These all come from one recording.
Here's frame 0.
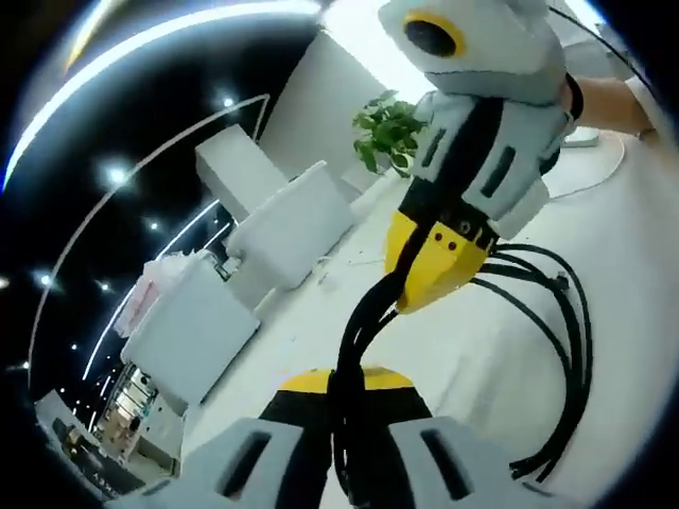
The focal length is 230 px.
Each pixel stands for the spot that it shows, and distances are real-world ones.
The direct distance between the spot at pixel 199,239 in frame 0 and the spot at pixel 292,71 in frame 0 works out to 4114 millimetres.
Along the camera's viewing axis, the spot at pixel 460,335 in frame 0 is 163 millimetres out.
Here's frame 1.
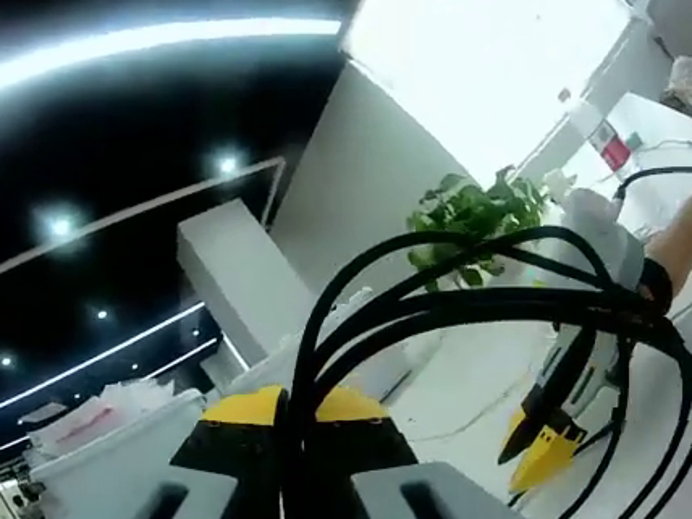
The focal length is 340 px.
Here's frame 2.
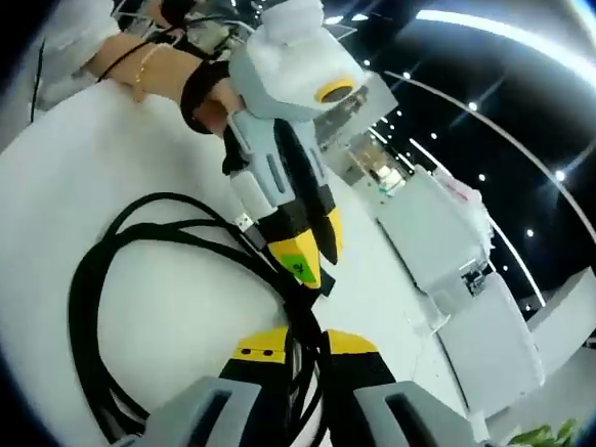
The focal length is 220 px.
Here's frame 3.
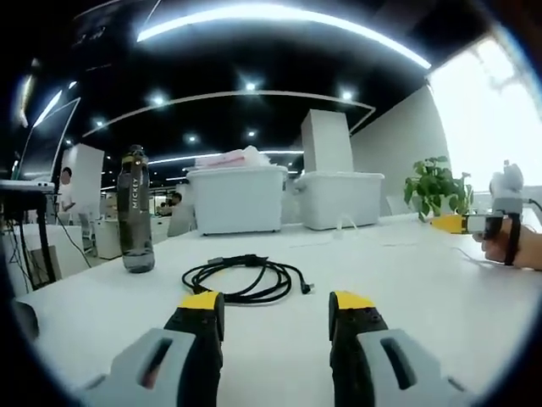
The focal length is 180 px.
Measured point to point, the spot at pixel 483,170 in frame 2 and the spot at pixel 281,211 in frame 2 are 4763 millimetres apart.
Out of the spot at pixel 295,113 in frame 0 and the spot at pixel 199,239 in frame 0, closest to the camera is the spot at pixel 295,113 in frame 0.
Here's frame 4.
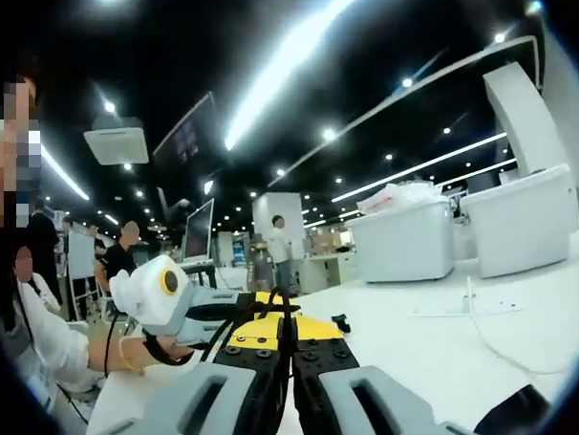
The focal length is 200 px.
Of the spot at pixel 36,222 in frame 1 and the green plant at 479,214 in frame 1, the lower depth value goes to the green plant at 479,214 in frame 1.
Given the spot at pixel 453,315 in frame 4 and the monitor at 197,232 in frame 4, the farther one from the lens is the monitor at 197,232 in frame 4.
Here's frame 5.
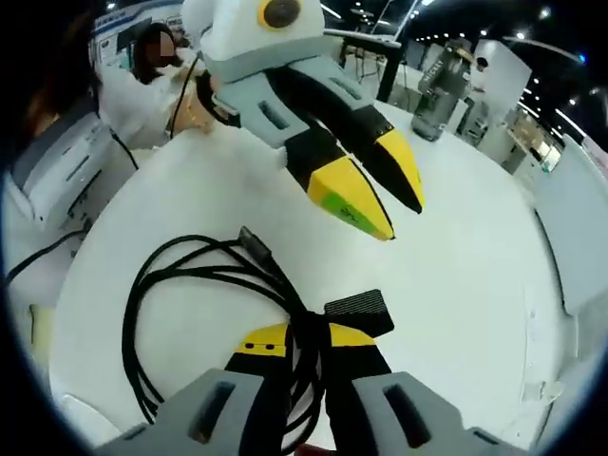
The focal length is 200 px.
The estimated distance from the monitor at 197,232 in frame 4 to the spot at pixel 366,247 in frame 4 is 737 millimetres.
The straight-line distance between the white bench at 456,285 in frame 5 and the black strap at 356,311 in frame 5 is 114 millimetres.
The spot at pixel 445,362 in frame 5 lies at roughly 113 millimetres from the camera.
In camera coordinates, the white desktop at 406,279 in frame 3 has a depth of 185 millimetres.
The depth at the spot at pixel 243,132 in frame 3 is 4223 millimetres.
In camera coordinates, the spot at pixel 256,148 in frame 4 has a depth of 3687 millimetres.
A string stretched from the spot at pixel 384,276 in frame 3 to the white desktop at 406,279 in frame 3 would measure 38 millimetres.
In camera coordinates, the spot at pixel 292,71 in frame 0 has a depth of 2352 millimetres.
